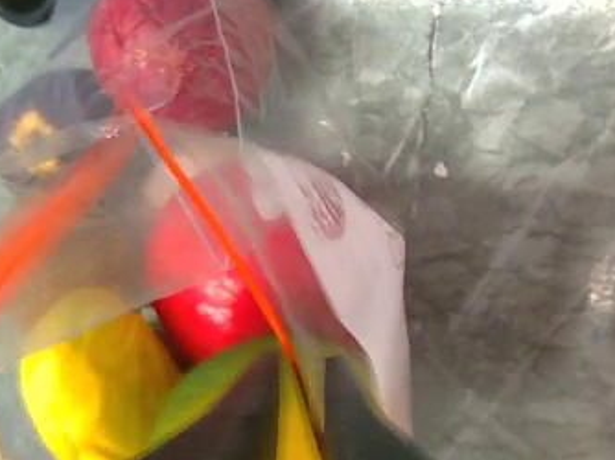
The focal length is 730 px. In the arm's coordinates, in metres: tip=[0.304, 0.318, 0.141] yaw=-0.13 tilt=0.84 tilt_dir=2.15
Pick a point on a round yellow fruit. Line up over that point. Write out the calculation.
Round yellow fruit: at (96, 387)
Spot straight below the gripper: (530, 254)
Error right in the image ≈ -0.083 m
Error up in the image ≈ -0.029 m
Image right, in the arm's axes = (cos(yaw), sin(yaw)) = (cos(-0.13), sin(-0.13)) = (0.992, -0.130)
Image up, in the arm's axes = (-sin(yaw), cos(yaw)) = (0.130, 0.992)
Move = error right * image right + error up * image up = -0.083 * (0.992, -0.130) + (-0.029) * (0.130, 0.992) = (-0.086, -0.018) m
Goal = tip + move = (0.304, 0.318) + (-0.086, -0.018) = (0.218, 0.300) m
Distance to move = sqrt((-0.086)^2 + (-0.018)^2) = 0.088 m
Already lined up (within 0.02 m)? 0.088 >= 0.02, so no
